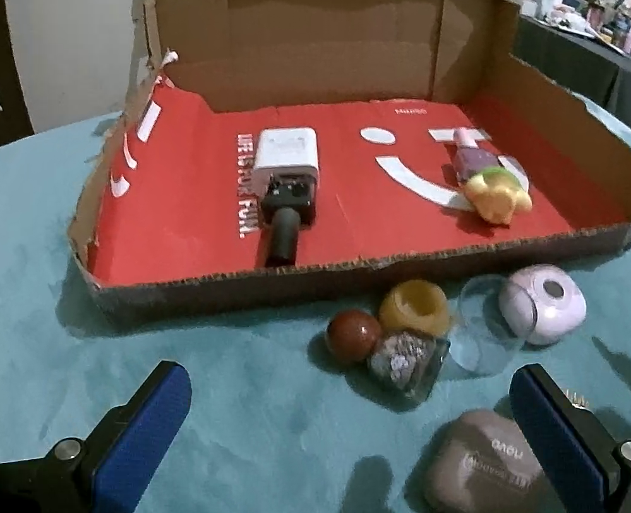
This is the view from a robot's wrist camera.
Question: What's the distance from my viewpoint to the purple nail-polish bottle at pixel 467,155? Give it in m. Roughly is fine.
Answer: 0.28 m

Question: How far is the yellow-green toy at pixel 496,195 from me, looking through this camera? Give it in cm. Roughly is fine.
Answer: 23 cm

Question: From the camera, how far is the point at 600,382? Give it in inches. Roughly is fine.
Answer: 6 in

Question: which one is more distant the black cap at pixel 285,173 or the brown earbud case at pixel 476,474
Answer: The black cap

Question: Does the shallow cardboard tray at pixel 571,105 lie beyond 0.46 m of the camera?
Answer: No

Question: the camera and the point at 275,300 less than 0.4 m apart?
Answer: Yes

